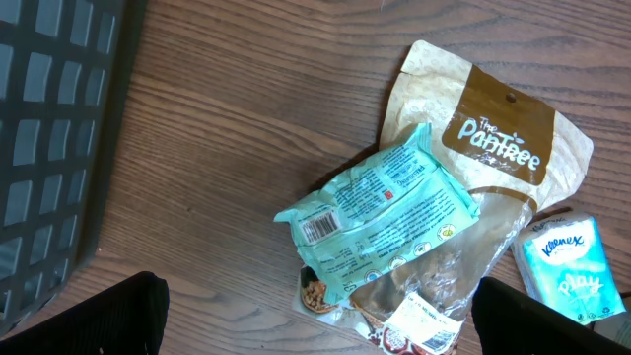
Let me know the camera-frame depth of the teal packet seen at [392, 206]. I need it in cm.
21.4

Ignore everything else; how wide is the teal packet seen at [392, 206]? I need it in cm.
7.4

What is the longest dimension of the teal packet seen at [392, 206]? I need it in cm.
11.4

